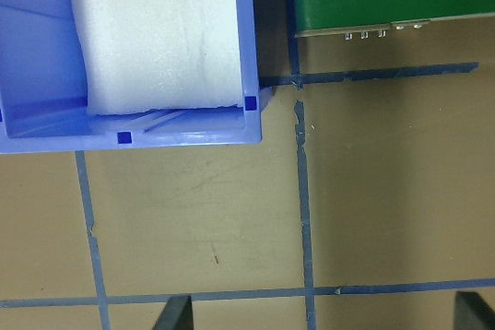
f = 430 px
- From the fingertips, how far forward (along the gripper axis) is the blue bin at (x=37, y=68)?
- 20 centimetres
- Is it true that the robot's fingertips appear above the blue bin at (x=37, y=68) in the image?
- No
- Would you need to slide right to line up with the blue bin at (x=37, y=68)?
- No
